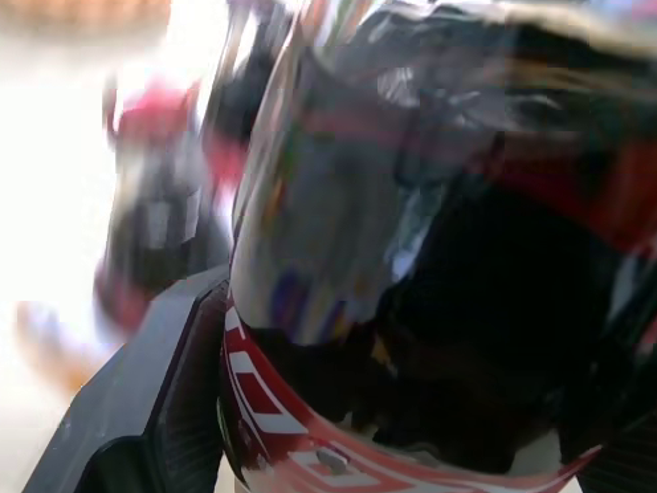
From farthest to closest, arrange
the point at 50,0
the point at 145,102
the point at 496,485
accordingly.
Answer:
the point at 50,0 > the point at 145,102 > the point at 496,485

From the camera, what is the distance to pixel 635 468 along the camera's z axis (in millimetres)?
66

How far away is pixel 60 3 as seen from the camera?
0.461 meters

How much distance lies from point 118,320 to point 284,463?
0.481 ft

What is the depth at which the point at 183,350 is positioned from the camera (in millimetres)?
67

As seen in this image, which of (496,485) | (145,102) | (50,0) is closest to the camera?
(496,485)

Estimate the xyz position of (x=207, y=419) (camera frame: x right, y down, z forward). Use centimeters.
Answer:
(-1.7, 2.4, 7.2)

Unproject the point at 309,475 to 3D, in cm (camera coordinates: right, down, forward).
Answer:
(-0.2, 2.7, 6.2)

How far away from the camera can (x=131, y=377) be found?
64mm

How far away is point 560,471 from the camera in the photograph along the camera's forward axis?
0.063 meters

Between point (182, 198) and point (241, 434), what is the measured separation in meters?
0.115

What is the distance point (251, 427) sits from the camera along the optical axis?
66 millimetres

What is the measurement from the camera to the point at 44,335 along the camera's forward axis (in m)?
0.193

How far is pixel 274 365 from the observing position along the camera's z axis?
0.060 m

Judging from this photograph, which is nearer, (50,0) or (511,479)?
(511,479)

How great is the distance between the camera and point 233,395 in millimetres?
68

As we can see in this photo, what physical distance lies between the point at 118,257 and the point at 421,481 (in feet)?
0.484

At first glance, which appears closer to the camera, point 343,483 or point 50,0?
point 343,483

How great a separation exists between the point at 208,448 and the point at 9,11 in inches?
21.27

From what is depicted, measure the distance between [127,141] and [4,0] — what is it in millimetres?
436

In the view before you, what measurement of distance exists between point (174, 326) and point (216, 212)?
0.399 feet

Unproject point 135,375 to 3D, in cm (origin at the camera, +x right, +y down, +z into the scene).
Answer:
(-2.4, 1.6, 6.4)
